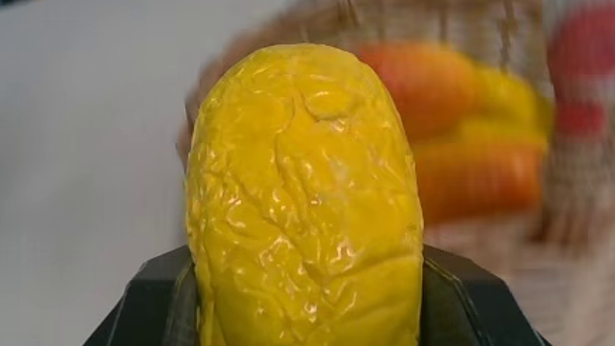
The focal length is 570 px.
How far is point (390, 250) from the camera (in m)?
0.078
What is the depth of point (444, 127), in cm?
26.0
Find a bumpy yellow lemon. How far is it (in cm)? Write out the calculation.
Position in the image: (304, 256)
Opposite edges: (193, 264), (421, 264)
Size in the image = 421 − 193 = 228 px
Actual size ≈ 3.3 cm
Distance from the camera = focal length × actual size ÷ size in the image = 570 × 3.3 ÷ 228 = 8.2 cm
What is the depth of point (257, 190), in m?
0.081
